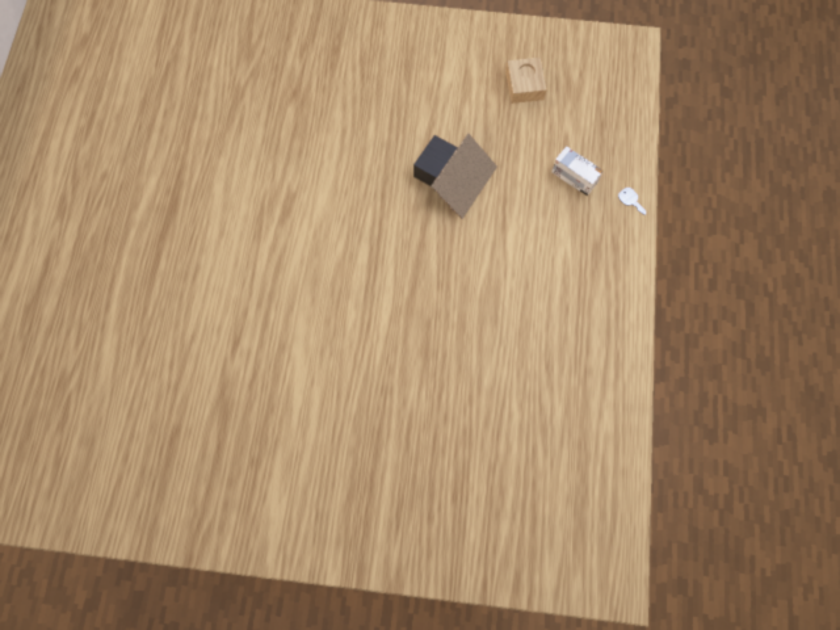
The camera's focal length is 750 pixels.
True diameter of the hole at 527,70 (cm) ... 2.7
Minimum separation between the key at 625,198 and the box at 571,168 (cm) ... 3.7
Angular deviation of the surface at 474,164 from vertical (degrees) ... 49
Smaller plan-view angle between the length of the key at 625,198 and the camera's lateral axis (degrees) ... 52
